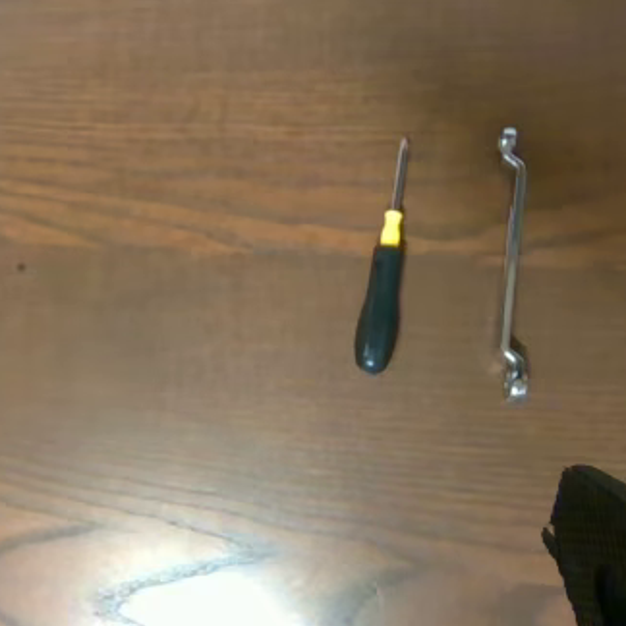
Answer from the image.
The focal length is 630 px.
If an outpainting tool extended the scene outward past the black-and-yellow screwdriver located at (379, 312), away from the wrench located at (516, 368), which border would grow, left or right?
left
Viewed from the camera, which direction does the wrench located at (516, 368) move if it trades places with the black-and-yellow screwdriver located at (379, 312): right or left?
left
